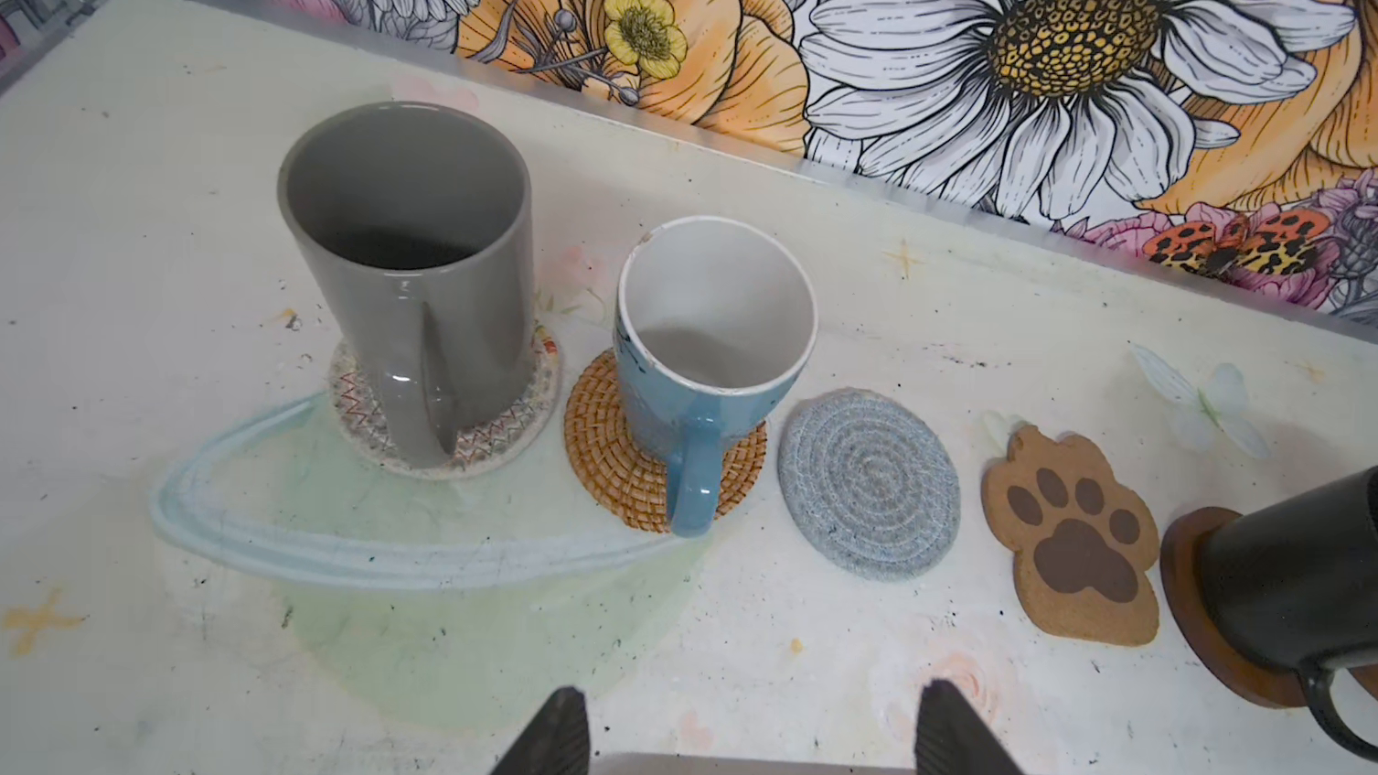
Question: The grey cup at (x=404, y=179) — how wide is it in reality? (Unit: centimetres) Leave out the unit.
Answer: 7.6

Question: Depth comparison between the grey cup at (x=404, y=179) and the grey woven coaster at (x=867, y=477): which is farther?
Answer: grey woven coaster

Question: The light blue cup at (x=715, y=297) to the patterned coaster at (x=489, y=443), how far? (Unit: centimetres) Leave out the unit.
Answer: 12.7

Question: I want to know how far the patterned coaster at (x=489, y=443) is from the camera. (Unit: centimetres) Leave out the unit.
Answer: 29.8

